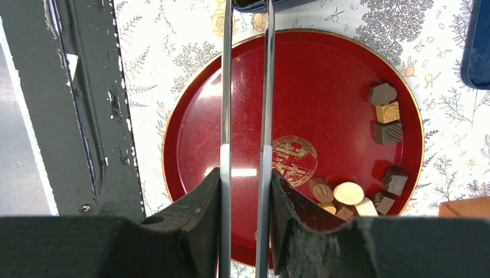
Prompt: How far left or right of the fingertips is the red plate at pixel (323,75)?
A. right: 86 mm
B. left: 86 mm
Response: A. right: 86 mm

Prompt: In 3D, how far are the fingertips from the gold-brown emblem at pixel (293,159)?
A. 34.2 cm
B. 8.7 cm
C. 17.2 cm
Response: C. 17.2 cm

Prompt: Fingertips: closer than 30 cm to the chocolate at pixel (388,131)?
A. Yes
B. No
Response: A. Yes

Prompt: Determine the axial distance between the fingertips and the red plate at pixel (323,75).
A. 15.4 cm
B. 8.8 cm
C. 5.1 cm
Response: A. 15.4 cm

